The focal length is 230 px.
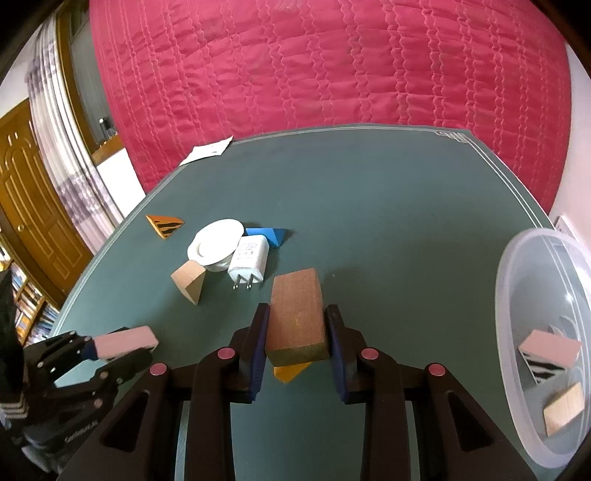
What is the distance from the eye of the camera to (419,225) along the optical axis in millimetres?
213

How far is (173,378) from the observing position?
6.6cm

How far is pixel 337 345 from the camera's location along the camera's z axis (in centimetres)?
8.6

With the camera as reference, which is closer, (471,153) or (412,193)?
(412,193)

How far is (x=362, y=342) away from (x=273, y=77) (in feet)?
2.032

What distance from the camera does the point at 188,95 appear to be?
1.710 feet

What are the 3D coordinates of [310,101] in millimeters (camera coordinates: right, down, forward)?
(36, -383, 493)

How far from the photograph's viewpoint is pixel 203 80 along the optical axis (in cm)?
48.5

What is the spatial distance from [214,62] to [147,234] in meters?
0.512

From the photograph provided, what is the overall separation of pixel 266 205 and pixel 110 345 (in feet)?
0.795

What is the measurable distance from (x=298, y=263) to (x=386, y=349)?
0.362ft

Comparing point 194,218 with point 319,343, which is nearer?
point 319,343

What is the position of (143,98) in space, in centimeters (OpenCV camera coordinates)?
(-54.5, -54.0, 53.6)

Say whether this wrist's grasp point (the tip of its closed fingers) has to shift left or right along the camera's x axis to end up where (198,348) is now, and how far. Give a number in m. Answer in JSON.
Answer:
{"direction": "left", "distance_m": 0.084}

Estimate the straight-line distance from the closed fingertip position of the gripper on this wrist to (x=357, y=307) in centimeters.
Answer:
6.1

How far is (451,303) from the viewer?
0.147 metres

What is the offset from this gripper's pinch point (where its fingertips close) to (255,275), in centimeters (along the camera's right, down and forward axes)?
(-3.7, -1.5, 6.8)

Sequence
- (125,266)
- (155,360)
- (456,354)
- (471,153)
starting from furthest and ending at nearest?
(471,153)
(125,266)
(155,360)
(456,354)

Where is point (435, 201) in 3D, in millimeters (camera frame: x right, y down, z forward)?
(168, -59, 234)

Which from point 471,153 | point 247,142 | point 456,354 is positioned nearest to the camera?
point 456,354

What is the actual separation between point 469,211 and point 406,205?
3.28 inches

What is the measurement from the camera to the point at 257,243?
0.693 feet

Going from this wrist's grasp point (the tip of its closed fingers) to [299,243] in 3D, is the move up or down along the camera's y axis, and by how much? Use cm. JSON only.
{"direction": "up", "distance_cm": 4.4}

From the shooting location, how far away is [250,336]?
0.090m

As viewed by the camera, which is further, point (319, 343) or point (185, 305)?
point (185, 305)

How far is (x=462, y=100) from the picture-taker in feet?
1.212

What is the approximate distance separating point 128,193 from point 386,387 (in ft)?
6.706
